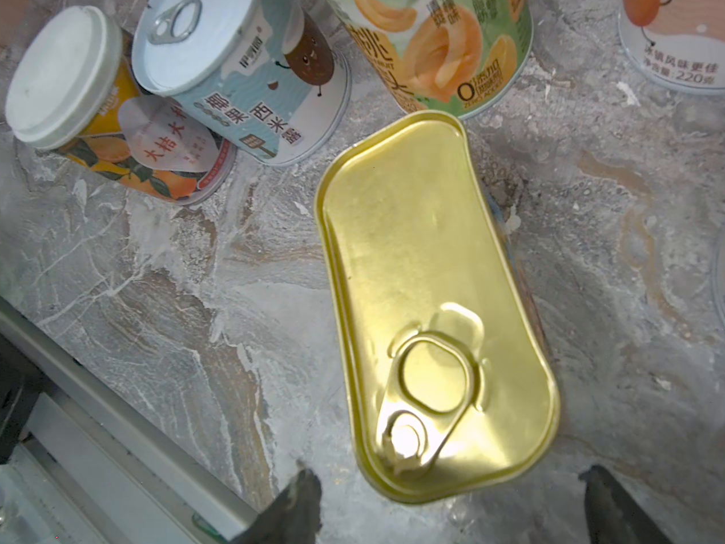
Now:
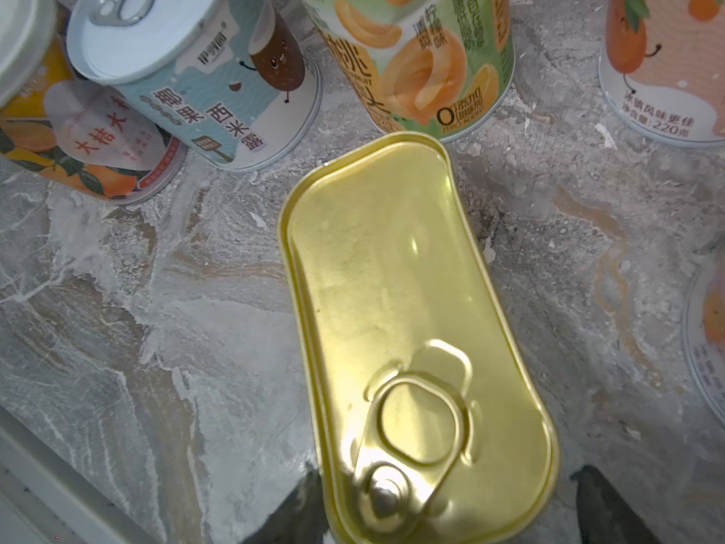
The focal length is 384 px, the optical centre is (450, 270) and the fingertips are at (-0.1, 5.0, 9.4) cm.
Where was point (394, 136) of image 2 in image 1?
[415, 116]
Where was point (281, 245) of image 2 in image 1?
[318, 223]
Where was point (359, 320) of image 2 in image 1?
[385, 286]
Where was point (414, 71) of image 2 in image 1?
[431, 50]
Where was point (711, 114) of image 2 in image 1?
out of view
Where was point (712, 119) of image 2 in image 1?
out of view
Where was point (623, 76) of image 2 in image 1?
[641, 30]
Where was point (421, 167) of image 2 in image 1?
[439, 142]
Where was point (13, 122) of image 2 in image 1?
[96, 138]
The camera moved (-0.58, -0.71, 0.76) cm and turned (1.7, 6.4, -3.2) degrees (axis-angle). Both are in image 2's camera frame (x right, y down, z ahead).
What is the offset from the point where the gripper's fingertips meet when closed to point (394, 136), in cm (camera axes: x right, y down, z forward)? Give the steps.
Match in image 1: (415, 116)
Lens distortion: small
Corrected for the turn = (415, 116) rotated by (-1.7, -6.4, 3.2) degrees = (380, 124)
Shift in x = 380 − 394 = -14 px
Pixels from centre = 380 − 450 = -70 px
Depth = (focal length × move right − pixels from centre × move ahead) / shift = (384 × (-0.58) − (-70) × 0.76) / (-14) = (-222.72 − (-53.2)) / (-14) = -169.52 / (-14) = 12.1 cm
Right of the camera ≈ -1.8 cm
Down from the camera ≈ -3.9 cm
From the fingertips = (right, down, depth) − fingertips = (-1.8, -3.9, 12.1) − (-0.1, 5.0, 9.4) = (-1.7, -8.9, 2.7) cm
Would the fingertips close on that exact spot? no
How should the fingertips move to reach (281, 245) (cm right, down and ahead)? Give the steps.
Match in image 1: (318, 223)
Lens distortion: small
Corrected for the turn = (318, 223) rotated by (-1.7, -6.4, 3.2) degrees = (271, 224)
Shift in y = 224 − 245 = -21 px
Pixels from centre = 224 − 270 = -46 px
Depth = (focal length × move down − pixels from centre × move ahead) / shift = (384 × (-0.71) − (-46) × 0.76) / (-21) = (-272.64 − (-34.96)) / (-21) = -237.68 / (-21) = 11.3 cm
Right of the camera = (x − centre x) × depth / focal length = (281 − 450) × 11.3 / 384 = -5.0 cm
Down from the camera = (y − centre y) × depth / focal length = (245 − 270) × 11.3 / 384 = -0.7 cm
From the fingertips = (right, down, depth) − fingertips = (-5.0, -0.7, 11.3) − (-0.1, 5.0, 9.4) = (-4.9, -5.7, 1.9) cm
Would the fingertips close on that exact spot? no
